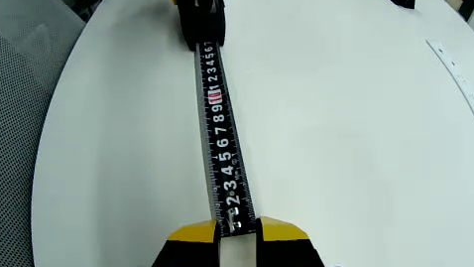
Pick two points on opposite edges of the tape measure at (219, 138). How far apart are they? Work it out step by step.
True size ≈ 2.5 cm
Opposite edges: (202, 142), (237, 135)
Size in pixels = √((237 - 202)² + (142 - 135)²) = 36 px
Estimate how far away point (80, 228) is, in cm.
12.3
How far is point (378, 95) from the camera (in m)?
0.171
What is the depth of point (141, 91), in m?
0.186
